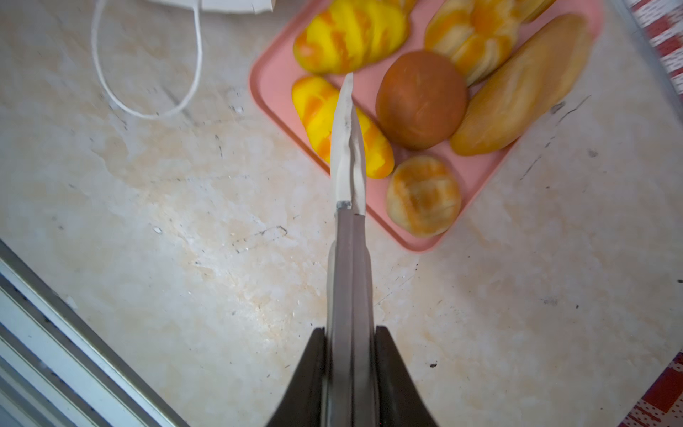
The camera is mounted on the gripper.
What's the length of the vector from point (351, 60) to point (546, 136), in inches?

10.3 in

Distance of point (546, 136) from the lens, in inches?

12.0 in

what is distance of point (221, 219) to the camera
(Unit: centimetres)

25.1 cm

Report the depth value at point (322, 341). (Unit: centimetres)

8.4 cm

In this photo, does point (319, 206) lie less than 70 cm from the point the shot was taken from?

yes

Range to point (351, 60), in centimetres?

23.7 cm

